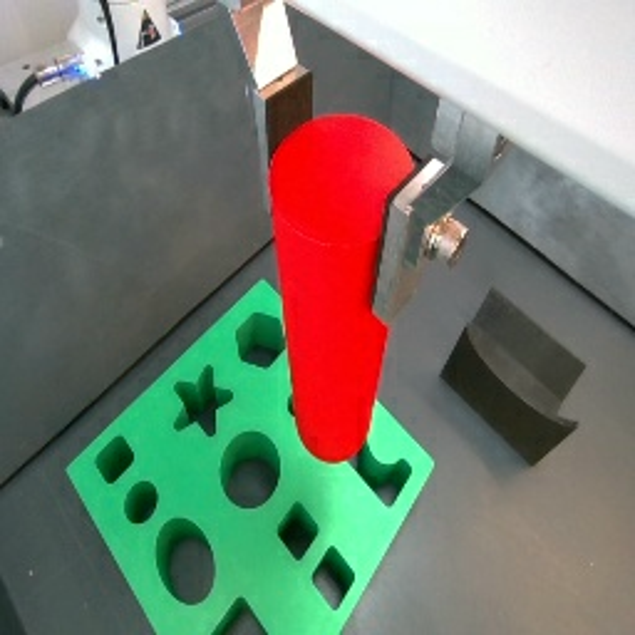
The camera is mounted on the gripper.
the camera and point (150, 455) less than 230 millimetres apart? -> No.
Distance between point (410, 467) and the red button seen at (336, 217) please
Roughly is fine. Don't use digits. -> No red button in view.
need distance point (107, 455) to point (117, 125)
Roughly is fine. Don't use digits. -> Two hundred forty-three millimetres.
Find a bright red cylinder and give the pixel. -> (323, 326)
